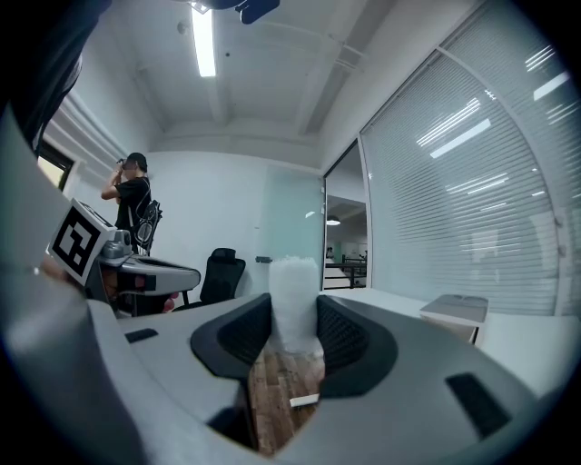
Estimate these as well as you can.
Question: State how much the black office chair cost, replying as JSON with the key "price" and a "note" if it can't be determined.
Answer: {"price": null, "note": "The photo doesn't show what the chair cost."}

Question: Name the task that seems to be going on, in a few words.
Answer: Gripping a white item

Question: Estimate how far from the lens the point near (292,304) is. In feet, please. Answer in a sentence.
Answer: The point near (292,304) lies at roughly 0.3 feet from the camera.

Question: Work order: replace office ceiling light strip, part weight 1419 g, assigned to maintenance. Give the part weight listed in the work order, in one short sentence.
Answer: The listed part weight is 1419 g.

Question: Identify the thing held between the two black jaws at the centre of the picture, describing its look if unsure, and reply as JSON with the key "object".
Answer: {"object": "a soft-looking white item, possibly a wad of tissue or cloth"}

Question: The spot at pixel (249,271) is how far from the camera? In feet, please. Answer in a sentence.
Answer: As far as I can tell, the spot at pixel (249,271) is 5.0 feet from the camera.

